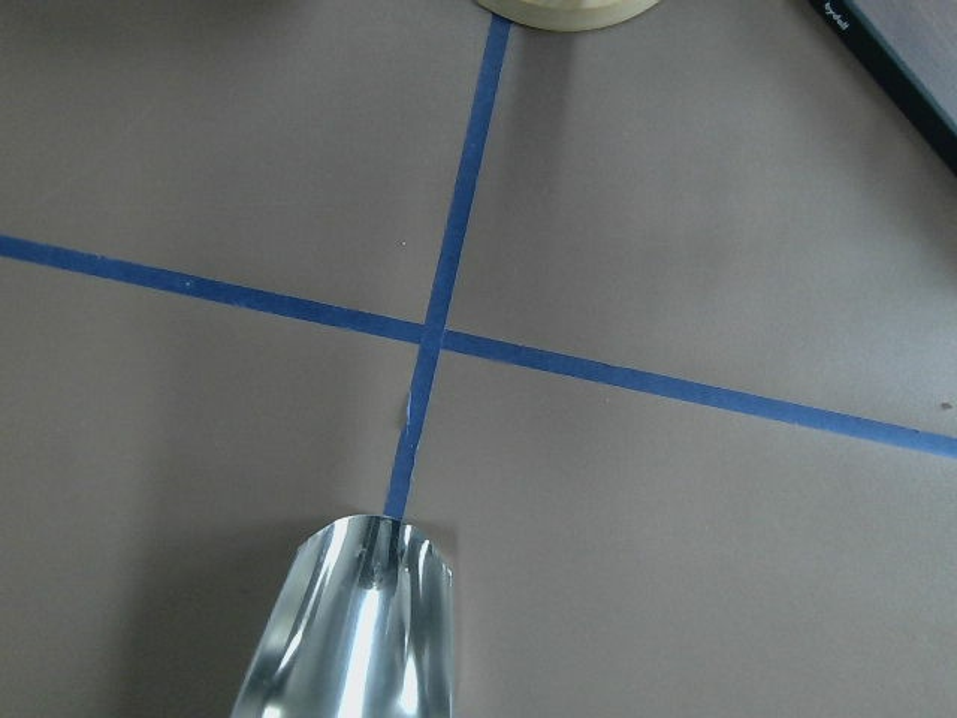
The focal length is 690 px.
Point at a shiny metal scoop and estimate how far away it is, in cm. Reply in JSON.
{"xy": [356, 639], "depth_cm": 31.3}
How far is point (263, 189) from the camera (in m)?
0.33
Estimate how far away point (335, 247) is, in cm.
33.3
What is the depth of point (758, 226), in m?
0.34
